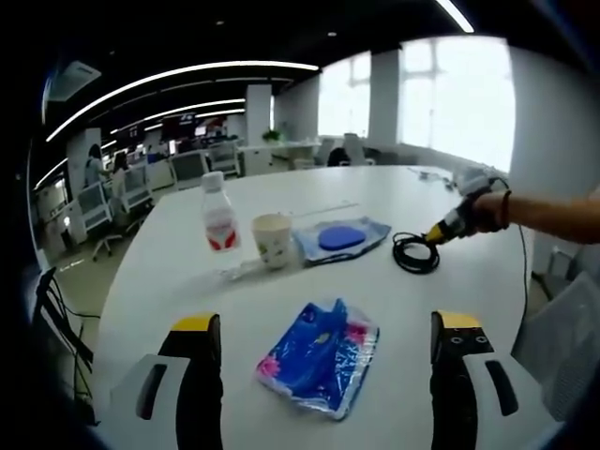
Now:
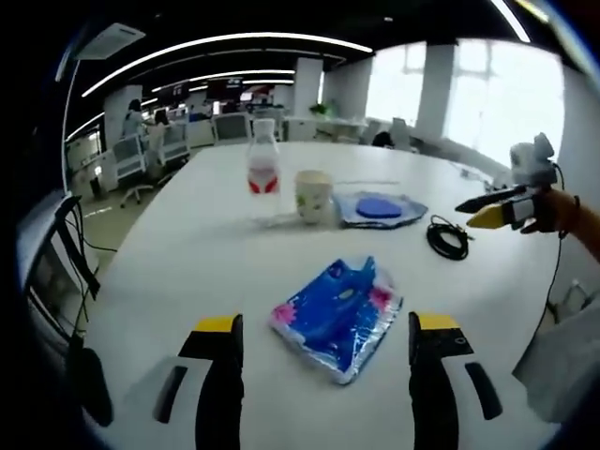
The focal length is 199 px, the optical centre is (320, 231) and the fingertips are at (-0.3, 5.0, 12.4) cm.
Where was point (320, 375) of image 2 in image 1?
[313, 418]
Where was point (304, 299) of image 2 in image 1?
[284, 349]
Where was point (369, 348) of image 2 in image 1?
[355, 383]
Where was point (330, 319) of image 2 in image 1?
[312, 365]
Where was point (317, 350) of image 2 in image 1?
[306, 397]
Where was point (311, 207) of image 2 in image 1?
[274, 254]
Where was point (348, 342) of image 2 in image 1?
[334, 383]
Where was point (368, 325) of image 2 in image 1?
[350, 362]
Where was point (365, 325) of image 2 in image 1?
[347, 363]
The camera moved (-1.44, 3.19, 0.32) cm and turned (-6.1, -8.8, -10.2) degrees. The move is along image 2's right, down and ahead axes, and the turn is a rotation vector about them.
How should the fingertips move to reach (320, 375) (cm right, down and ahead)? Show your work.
In image 1: (313, 418)
Lens distortion: too large to triangulate
Depth by eye ≈ 15.0 cm
Right of the camera ≈ 0.0 cm
Down from the camera ≈ 13.4 cm
Offset = (right, down, depth) - fingertips = (0.0, 13.4, 15.0) - (-0.3, 5.0, 12.4) = (0.3, 8.4, 2.6) cm
If I closed now, would that point be between the fingertips? no
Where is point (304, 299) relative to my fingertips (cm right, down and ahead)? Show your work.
In image 1: (284, 349)
Lens distortion: too large to triangulate
Depth by eye ≈ 21.6 cm
Right of the camera ≈ -1.8 cm
Down from the camera ≈ 7.8 cm
Offset = (right, down, depth) - fingertips = (-1.8, 7.8, 21.6) - (-0.3, 5.0, 12.4) = (-1.5, 2.8, 9.2) cm
If I closed now, would that point be between the fingertips? no
